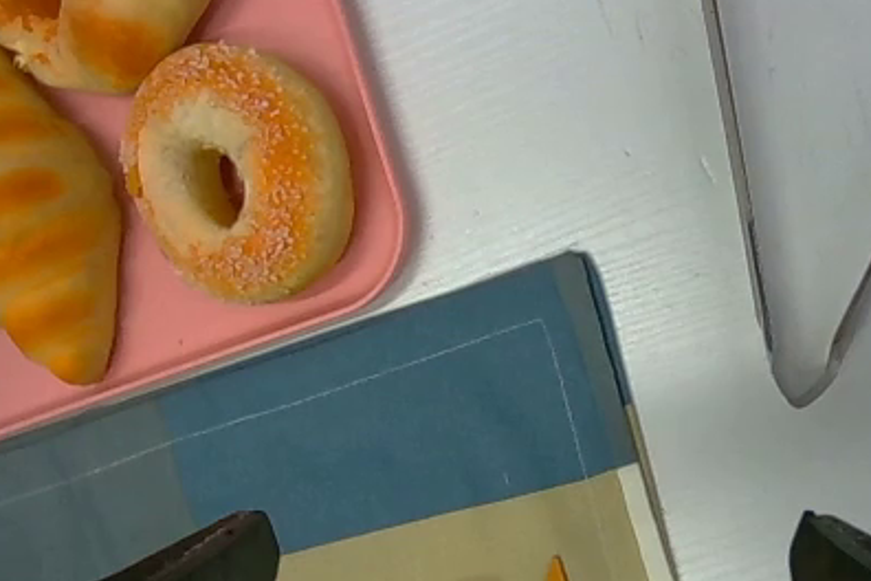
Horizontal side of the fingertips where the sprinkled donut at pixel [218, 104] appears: left
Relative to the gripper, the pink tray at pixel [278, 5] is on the left.
